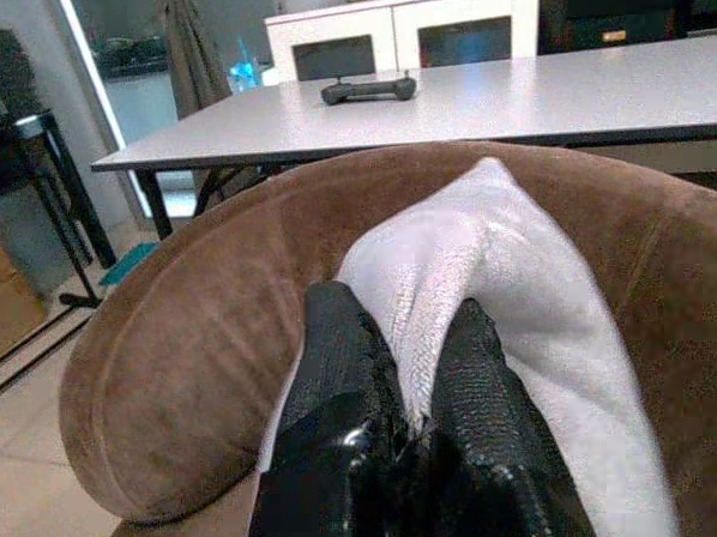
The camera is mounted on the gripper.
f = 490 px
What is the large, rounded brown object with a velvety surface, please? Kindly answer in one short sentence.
It looks like a soft, padded seat, such as a beanbag or an inflatable chair.

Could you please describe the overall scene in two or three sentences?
A dark two-fingered gripper is holding a pale cushion or piece of fabric against a brown, velvety rounded seat. Behind it is a long light-topped table with a dark device on it, and a white cabinet stands further back. The floor is tiled, and a dark metal stand is visible on the left.

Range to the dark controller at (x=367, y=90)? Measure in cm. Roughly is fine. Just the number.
103

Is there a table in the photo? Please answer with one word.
Yes

